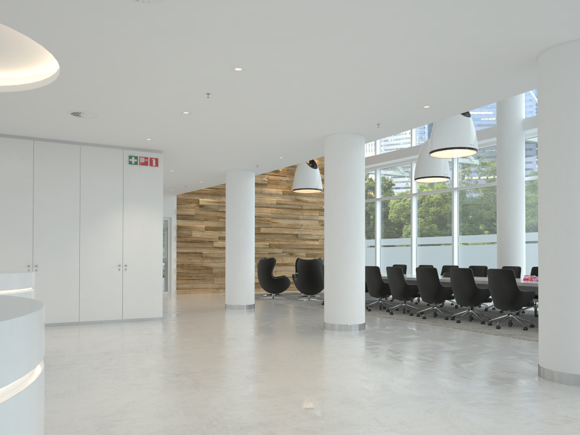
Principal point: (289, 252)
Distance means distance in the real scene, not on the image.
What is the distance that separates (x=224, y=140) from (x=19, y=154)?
328cm

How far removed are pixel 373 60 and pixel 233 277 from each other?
6880 millimetres

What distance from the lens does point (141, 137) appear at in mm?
8226

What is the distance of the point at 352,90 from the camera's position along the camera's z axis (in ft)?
19.4

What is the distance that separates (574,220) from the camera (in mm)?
4505

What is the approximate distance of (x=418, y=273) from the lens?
9431 mm

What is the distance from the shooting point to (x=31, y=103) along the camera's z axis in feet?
21.1

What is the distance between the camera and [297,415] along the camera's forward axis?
11.9 feet

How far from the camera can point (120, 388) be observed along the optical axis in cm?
437

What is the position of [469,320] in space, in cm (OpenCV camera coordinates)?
(317, 120, 886)

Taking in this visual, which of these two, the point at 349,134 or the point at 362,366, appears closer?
the point at 362,366

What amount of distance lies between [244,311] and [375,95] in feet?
19.3

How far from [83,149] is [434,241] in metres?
10.6

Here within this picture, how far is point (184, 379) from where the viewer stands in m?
4.68

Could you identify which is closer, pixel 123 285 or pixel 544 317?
pixel 544 317

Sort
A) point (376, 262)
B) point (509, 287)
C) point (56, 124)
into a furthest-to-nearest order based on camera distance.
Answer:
point (376, 262)
point (509, 287)
point (56, 124)

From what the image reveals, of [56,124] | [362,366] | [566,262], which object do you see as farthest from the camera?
[56,124]

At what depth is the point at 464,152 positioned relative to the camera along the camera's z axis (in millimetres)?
9272

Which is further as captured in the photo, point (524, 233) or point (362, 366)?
point (524, 233)

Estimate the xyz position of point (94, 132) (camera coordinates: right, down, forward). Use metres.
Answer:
(-3.06, -1.88, 7.86)

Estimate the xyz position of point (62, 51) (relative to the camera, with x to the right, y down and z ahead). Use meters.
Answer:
(-2.18, -1.91, 4.79)

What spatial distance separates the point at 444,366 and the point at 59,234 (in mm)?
6445

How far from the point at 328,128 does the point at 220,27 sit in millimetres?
3551
